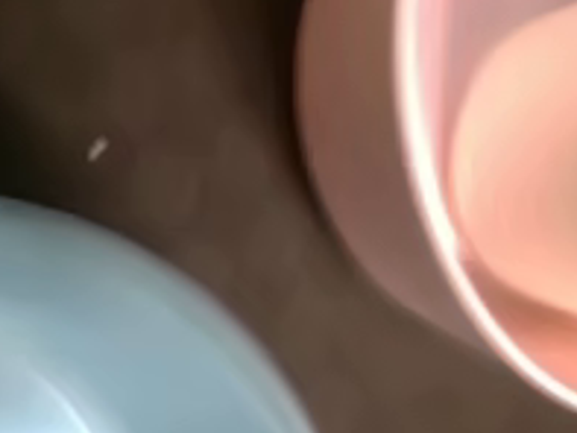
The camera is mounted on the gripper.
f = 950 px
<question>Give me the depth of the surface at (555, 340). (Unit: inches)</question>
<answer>7.1 in.</answer>
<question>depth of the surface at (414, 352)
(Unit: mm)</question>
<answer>193 mm.</answer>
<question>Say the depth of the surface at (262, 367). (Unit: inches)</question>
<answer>6.9 in.</answer>
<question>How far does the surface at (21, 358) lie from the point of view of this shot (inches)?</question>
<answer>5.6 in.</answer>
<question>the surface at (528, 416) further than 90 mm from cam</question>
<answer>Yes.</answer>
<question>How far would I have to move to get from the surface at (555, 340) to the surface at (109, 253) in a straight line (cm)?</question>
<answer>8.2 cm.</answer>
